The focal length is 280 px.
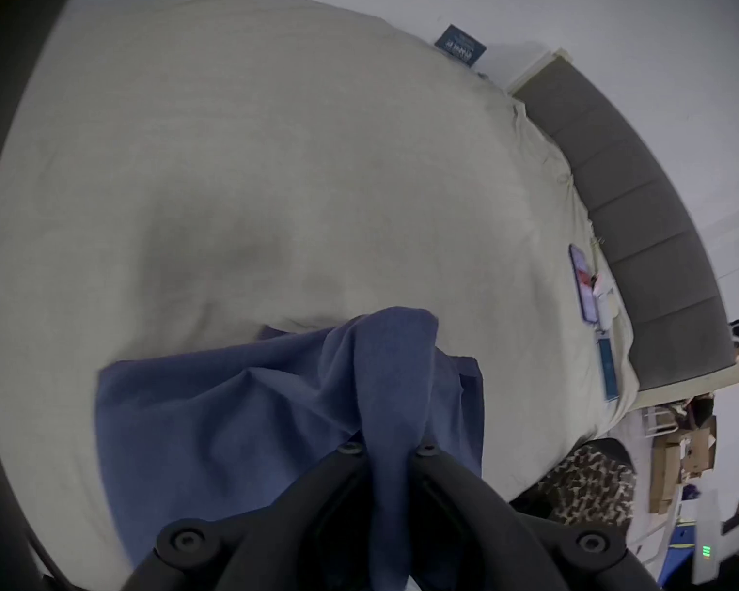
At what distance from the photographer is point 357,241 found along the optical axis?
24.2 cm

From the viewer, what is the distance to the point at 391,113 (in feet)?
1.110

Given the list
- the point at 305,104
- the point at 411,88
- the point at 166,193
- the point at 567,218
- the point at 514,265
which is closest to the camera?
the point at 166,193

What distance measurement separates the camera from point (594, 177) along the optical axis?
0.543m

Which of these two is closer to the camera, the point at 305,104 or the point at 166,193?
the point at 166,193

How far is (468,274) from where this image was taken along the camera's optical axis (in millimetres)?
295

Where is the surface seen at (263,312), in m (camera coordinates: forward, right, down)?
(0.186, -0.075, 0.011)

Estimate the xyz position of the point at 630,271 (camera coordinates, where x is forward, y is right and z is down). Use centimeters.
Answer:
(46.2, 62.8, -7.1)

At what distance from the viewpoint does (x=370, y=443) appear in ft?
0.304

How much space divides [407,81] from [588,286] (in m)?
0.545

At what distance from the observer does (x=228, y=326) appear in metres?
0.172

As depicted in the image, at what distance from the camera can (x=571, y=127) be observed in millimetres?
593

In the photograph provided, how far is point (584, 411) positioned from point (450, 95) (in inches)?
26.48

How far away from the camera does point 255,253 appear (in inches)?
7.73

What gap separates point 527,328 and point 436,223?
0.183 meters

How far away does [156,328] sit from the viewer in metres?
0.147

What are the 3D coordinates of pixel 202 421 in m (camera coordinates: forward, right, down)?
(0.137, -0.103, 0.074)

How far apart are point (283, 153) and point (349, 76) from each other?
0.749ft

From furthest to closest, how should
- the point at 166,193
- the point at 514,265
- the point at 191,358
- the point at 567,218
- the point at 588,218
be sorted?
the point at 588,218 → the point at 567,218 → the point at 514,265 → the point at 166,193 → the point at 191,358

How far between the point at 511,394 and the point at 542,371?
8.1 cm

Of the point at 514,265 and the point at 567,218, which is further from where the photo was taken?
the point at 567,218

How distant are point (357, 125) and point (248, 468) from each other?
0.355 m

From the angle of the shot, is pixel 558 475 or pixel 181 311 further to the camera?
pixel 558 475
